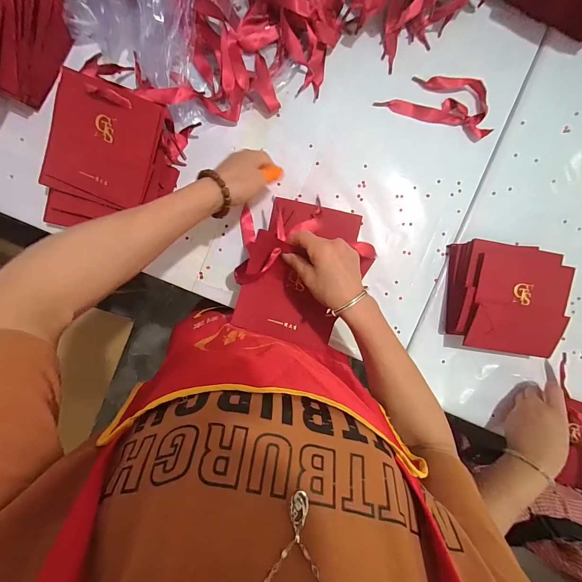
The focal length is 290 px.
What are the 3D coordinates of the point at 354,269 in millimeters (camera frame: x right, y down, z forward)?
(73, -24, 340)

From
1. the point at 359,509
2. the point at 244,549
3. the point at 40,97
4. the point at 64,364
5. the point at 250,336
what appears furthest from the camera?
the point at 64,364

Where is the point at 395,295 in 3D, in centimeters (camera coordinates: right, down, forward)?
(16.8, 0.7, 46.9)

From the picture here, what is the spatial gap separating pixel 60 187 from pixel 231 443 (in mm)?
448

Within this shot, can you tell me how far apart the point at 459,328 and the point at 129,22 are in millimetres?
661

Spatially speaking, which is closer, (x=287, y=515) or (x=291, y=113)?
(x=287, y=515)

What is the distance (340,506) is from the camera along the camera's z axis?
0.16 m

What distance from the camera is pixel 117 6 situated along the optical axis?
416 millimetres

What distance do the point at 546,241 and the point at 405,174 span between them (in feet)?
0.83

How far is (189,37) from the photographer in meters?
0.40

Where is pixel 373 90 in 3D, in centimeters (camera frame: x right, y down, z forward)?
(12.8, -31.2, 45.5)

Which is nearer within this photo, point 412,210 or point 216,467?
point 216,467

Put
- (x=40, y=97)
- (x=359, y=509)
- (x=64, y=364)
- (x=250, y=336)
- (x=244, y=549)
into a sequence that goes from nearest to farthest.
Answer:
(x=244, y=549), (x=359, y=509), (x=250, y=336), (x=40, y=97), (x=64, y=364)

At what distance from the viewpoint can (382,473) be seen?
0.18 meters

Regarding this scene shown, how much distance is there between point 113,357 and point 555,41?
1.04m

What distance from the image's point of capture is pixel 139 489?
14.6 centimetres

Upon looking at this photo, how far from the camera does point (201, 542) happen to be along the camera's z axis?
0.13 metres

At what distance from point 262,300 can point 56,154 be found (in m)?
0.35

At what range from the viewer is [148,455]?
0.16 meters

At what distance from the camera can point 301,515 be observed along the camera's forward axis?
0.502 ft

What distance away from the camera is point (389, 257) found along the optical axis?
1.535 feet

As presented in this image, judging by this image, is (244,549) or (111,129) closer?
(244,549)

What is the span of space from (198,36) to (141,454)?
54.9 cm
